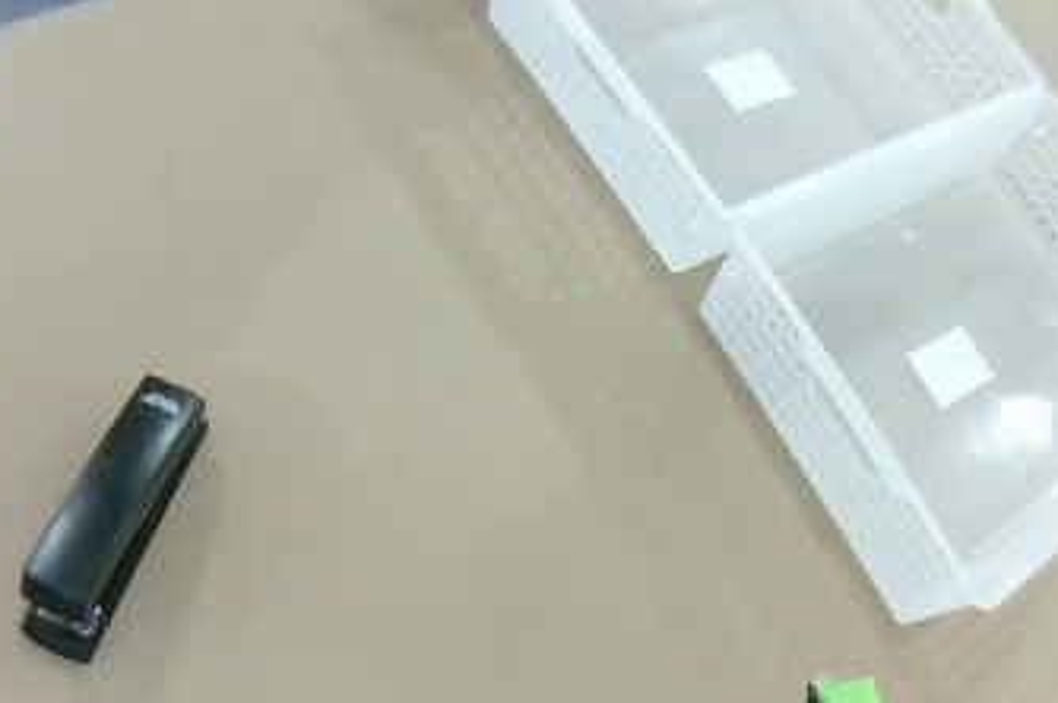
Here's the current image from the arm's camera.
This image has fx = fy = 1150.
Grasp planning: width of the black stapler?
approximately 3.5 cm
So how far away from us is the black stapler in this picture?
approximately 42.0 cm
